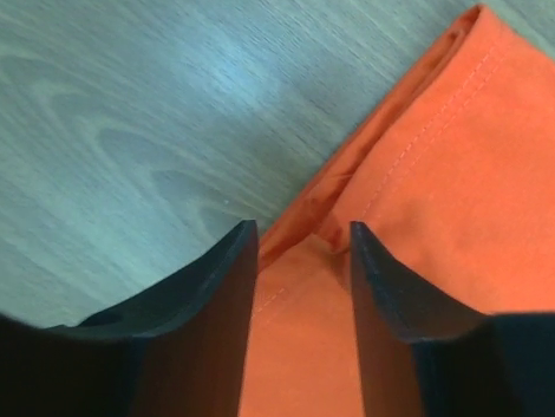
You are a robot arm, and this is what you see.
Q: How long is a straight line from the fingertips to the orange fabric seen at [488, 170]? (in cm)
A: 9.1
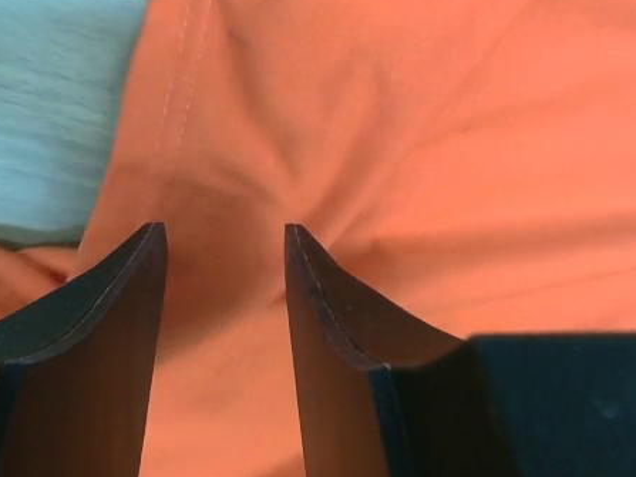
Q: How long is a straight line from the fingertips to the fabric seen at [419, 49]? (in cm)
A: 8.3
